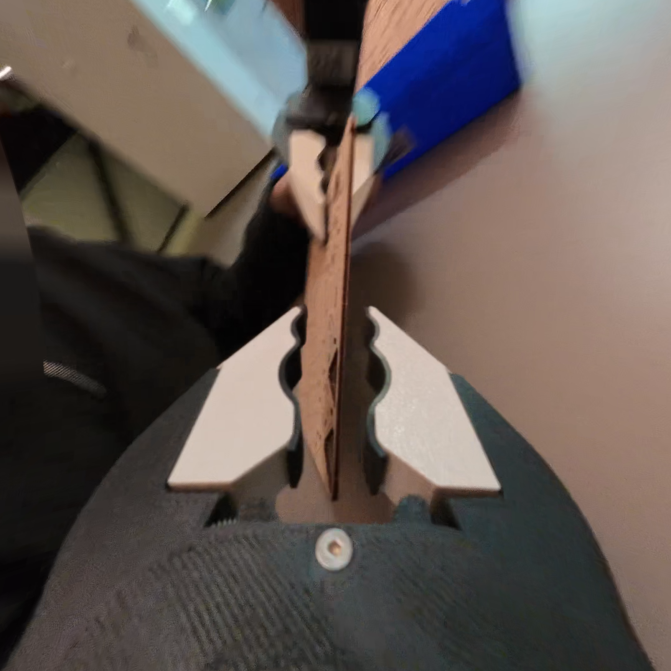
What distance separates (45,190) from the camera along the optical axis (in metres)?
4.201

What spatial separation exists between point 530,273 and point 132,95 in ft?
15.585

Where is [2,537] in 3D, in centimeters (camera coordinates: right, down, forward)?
(-27.6, 16.8, 25.8)

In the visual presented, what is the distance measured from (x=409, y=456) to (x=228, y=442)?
4.1 cm

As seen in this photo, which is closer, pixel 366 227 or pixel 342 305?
pixel 342 305

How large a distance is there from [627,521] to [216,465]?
177mm

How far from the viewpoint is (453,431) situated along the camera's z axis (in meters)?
0.075

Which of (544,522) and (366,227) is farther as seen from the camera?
(366,227)

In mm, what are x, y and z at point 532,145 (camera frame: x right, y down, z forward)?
(168, -161, 261)

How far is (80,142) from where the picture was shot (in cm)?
446.3

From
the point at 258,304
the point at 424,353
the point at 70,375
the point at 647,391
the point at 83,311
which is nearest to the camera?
the point at 424,353

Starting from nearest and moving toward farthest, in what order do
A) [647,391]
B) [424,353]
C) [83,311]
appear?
[424,353] < [647,391] < [83,311]

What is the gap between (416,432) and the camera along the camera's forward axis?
0.243 feet

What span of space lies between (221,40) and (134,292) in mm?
4590

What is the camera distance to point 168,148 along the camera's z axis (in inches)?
153.79

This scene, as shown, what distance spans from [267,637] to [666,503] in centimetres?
17.7

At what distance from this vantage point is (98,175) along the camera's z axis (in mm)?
4599

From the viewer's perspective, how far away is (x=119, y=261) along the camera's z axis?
407 millimetres

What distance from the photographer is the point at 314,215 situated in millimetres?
206

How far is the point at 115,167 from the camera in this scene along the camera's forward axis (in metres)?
4.706

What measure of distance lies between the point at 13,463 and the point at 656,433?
46.0 cm

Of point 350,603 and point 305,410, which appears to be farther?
point 305,410

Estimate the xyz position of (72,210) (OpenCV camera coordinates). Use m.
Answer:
(-3.713, -1.759, 4.385)
